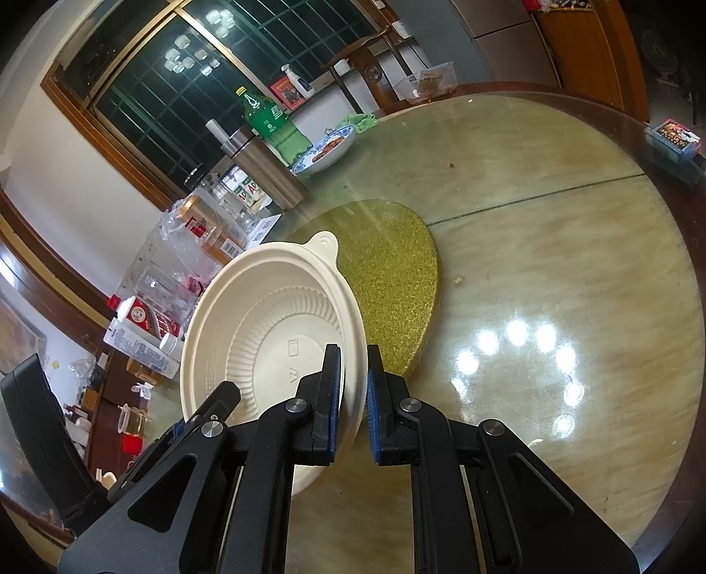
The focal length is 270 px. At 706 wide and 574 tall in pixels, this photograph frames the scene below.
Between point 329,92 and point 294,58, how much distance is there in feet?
1.189

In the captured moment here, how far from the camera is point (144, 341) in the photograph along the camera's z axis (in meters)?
0.385

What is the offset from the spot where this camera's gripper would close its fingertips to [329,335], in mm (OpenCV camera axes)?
(-14, -7, 39)

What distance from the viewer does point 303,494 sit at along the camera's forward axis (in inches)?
7.12

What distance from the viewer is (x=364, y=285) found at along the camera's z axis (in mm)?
261

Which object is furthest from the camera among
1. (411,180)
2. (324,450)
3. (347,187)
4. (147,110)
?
(147,110)

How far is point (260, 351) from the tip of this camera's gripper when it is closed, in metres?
0.093

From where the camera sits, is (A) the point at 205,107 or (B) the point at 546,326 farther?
(A) the point at 205,107

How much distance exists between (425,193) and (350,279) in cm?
15.1

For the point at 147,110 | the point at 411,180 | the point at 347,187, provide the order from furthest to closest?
the point at 147,110
the point at 347,187
the point at 411,180

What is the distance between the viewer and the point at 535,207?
0.207m

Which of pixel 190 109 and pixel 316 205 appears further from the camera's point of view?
pixel 190 109

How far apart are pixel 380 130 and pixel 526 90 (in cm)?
34.6

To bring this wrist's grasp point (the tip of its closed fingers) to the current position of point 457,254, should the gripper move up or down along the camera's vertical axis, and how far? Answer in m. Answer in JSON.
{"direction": "up", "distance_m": 0.068}

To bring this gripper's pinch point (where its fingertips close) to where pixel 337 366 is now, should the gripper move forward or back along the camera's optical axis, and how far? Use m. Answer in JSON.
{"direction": "back", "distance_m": 0.024}

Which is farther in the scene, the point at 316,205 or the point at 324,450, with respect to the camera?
the point at 316,205

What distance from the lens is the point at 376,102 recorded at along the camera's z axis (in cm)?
125.5

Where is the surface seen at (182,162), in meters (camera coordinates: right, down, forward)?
(-1.058, -0.797, 1.362)

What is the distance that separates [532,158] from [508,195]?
0.249 ft

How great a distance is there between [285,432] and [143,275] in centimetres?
54.8

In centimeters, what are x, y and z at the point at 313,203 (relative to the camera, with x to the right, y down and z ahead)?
(-6.8, -16.0, 49.7)

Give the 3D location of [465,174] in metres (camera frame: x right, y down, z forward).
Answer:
(0.144, -0.141, 0.296)

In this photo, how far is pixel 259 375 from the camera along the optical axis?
186mm

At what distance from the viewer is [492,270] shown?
0.675 ft

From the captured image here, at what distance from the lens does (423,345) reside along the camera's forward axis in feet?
0.639

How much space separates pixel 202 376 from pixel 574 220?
12.91 inches

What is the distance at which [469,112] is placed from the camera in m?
0.382
